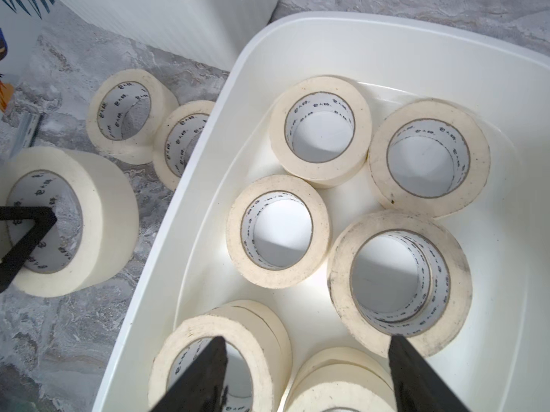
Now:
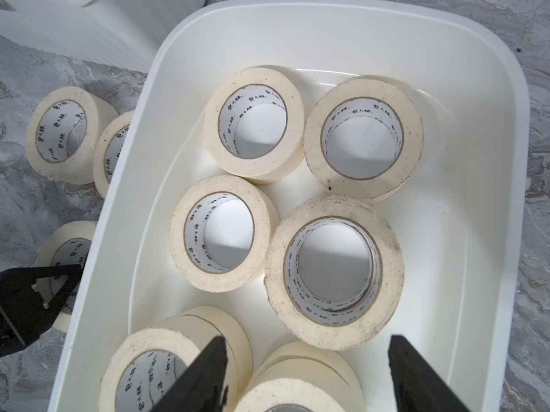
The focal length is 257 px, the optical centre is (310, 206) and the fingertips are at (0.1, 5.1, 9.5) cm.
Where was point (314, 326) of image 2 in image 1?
[378, 334]
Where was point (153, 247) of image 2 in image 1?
[208, 235]
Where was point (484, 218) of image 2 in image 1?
out of view
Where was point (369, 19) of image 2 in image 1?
[452, 47]
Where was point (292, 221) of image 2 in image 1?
[362, 228]
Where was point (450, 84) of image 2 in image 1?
[521, 118]
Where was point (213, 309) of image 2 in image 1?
[258, 305]
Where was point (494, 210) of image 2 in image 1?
out of view
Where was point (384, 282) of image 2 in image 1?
[451, 300]
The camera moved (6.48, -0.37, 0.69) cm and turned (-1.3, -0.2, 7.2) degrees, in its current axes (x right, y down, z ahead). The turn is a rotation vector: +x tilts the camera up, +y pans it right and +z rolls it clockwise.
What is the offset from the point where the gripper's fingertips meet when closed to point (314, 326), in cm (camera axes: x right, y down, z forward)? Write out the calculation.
Same point in image 1: (378, 334)
Lens distortion: small
Corrected for the turn = (378, 334) rotated by (1.3, 0.2, -7.2) degrees = (393, 317)
Parallax in x = 393 − 314 = 79 px
Pixels from centre = 393 − 310 = 83 px
Depth = (focal length × move right − pixels from centre × move ahead) / parallax = (257 × 6.48 − 83 × 0.69) / 79 = (1665.36 − 57.27) / 79 = 1608.09 / 79 = 20.4 cm
Right of the camera ≈ 0.3 cm
Down from the camera ≈ 8.9 cm
From the fingertips = (right, down, depth) − fingertips = (0.3, 8.9, 20.4) − (0.1, 5.1, 9.5) = (0.2, 3.8, 10.9) cm
Would the fingertips close on that exact spot? no
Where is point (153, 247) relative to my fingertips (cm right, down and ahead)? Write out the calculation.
Same point in image 1: (208, 235)
Lens distortion: small
Corrected for the turn = (208, 235) rotated by (1.3, 0.2, -7.2) degrees = (213, 242)
Parallax in x = 213 − 153 = 60 px
Pixels from centre = 213 − 310 = -97 px
Depth = (focal length × move right − pixels from centre × move ahead) / parallax = (257 × 6.48 − (-97) × 0.69) / 60 = (1665.36 − (-66.93)) / 60 = 1732.29 / 60 = 28.9 cm
Right of the camera ≈ -17.6 cm
Down from the camera ≈ 4.3 cm
From the fingertips = (right, down, depth) − fingertips = (-17.6, 4.3, 28.9) − (0.1, 5.1, 9.5) = (-17.7, -0.8, 19.4) cm
Would the fingertips close on that exact spot? no
